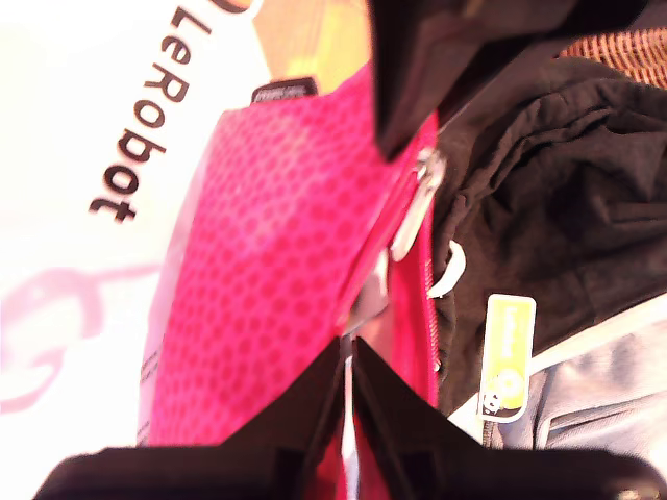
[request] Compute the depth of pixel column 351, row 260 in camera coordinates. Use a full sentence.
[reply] The camera sees pixel column 351, row 260 at a depth of 5.8 inches.
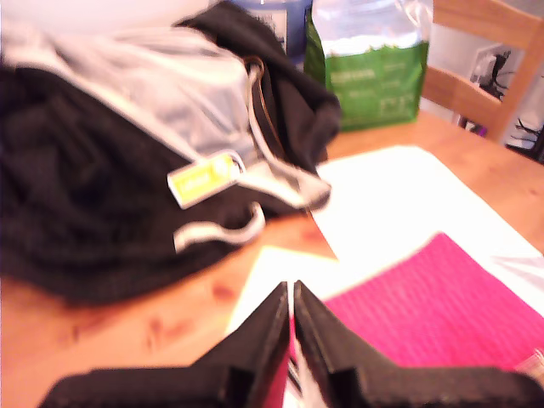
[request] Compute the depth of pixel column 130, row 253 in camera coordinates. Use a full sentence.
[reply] The camera sees pixel column 130, row 253 at a depth of 14.6 inches.
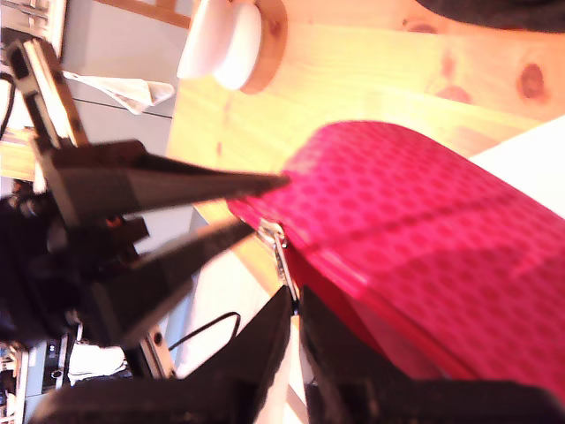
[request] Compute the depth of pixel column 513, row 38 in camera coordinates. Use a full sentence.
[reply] The camera sees pixel column 513, row 38 at a depth of 10.7 inches.
